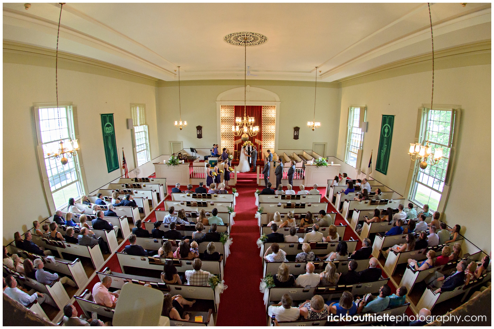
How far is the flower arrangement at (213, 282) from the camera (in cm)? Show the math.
Endpoints: (218, 277), (209, 285)
Real span ≈ 22.3 cm
Span in the image = √((218 − 209)² + (285 − 277)²) = 12 px
Focal length ≈ 250 px
Distance from the camera = focal length × real span / span in the image = 250 × 22.3 / 12 = 464.6 cm
